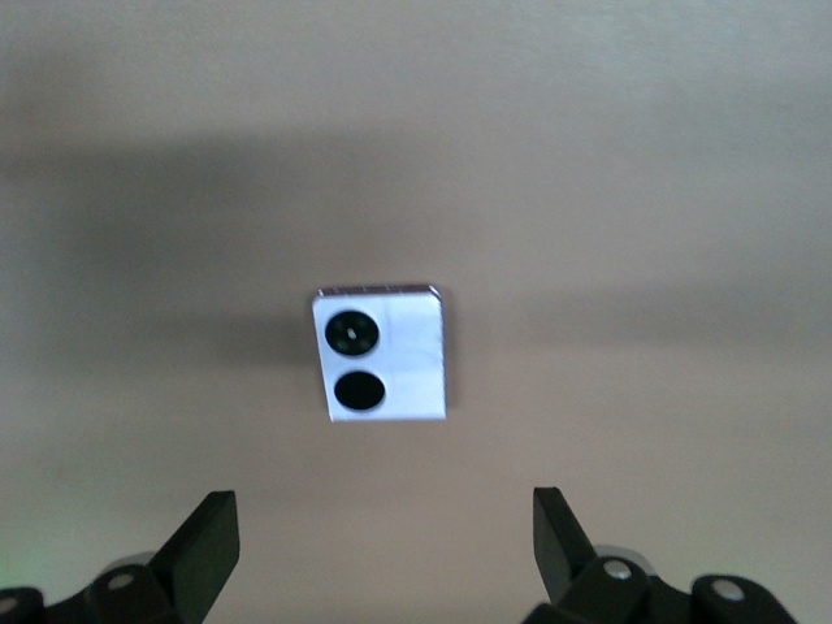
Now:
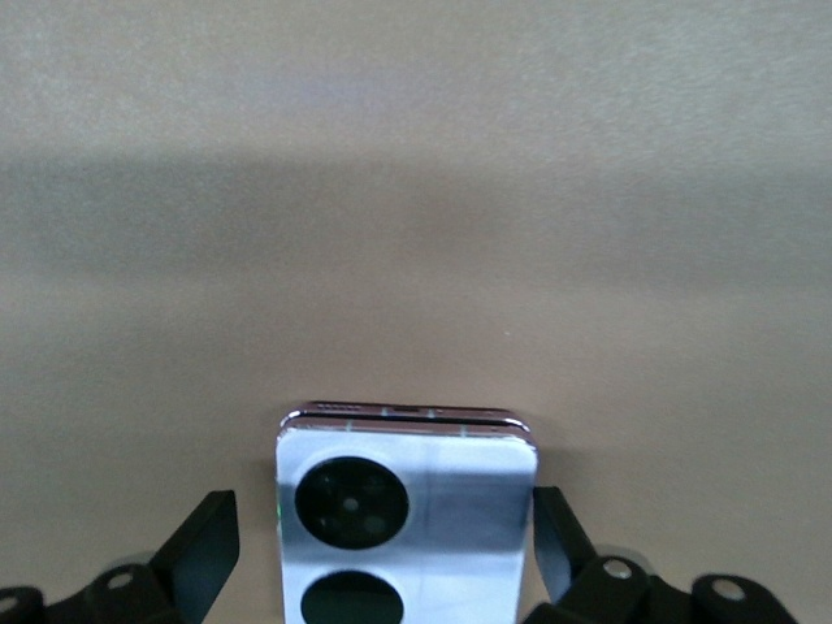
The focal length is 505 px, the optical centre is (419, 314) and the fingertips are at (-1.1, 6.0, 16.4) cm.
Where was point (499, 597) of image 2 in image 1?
[433, 381]
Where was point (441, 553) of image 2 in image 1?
[399, 357]
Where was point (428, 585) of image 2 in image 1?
[395, 375]
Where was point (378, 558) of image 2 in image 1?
[369, 361]
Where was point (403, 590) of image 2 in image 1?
[383, 379]
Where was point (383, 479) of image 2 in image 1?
[365, 320]
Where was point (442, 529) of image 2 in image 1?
[398, 345]
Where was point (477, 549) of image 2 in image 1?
[418, 354]
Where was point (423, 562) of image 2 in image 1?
[391, 362]
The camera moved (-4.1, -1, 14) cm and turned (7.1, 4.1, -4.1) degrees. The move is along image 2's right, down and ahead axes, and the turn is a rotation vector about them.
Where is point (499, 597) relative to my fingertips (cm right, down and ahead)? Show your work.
Match in image 1: (433, 381)
Lens distortion: small
Without the rotation = (433, 381) rotated by (-7.1, -4.1, 4.1) degrees = (389, 446)
Disparity in y = 446 - 597 = -151 px
Pixels from centre = 446 - 314 = 132 px
Depth = (focal length · move down - pixels from centre · move ahead) / disparity = (505 · (-1) - 132 · 14) / (-151) = (-505 - 1848) / (-151) = -2353 / (-151) = 15.6 cm
Right of the camera ≈ 2.5 cm
Down from the camera ≈ 8.9 cm
From the fingertips = (right, down, depth) - fingertips = (2.5, 8.9, 15.6) - (-1.1, 6.0, 16.4) = (3.6, 2.9, -0.8) cm
Is that point where the fingertips would close? no
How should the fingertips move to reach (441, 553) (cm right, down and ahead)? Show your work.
Match in image 1: (399, 357)
Lens distortion: small
Without the rotation = (399, 357) rotated by (-7.1, -4.1, 4.1) degrees = (357, 419)
Disparity in y = 419 - 553 = -134 px
Pixels from centre = 419 - 314 = 105 px
Depth = (focal length · move down - pixels from centre · move ahead) / disparity = (505 · (-1) - 105 · 14) / (-134) = (-505 - 1470) / (-134) = -1975 / (-134) = 14.7 cm
Right of the camera = (x - centre x) · depth / focal length = (441 - 419) · 14.7 / 505 = 0.6 cm
Down from the camera = (y - centre y) · depth / focal length = (553 - 314) · 14.7 / 505 = 7.0 cm
From the fingertips = (right, down, depth) - fingertips = (0.6, 7.0, 14.7) - (-1.1, 6.0, 16.4) = (1.7, 1.0, -1.7) cm
Is that point where the fingertips would close? yes
